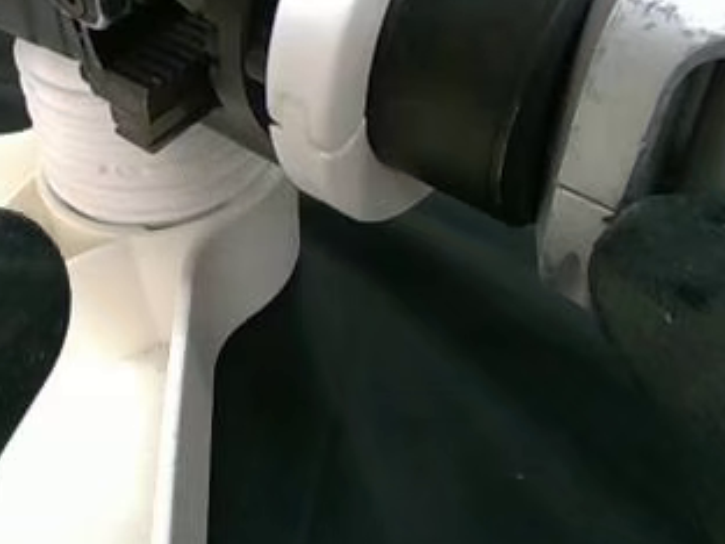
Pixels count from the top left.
Compute the depth of the spot at pixel x=247, y=405 in camera coordinates. Give it in mm.
Answer:
From where the picture was taken, the spot at pixel x=247, y=405 is about 201 mm away.
Are the camera and the spot at pixel x=282, y=375 separated by more than 300 mm?
Answer:
no
What's the depth of the spot at pixel x=245, y=463 in this frame, in mm?
Answer:
Seen from the camera, the spot at pixel x=245, y=463 lies at a depth of 193 mm.
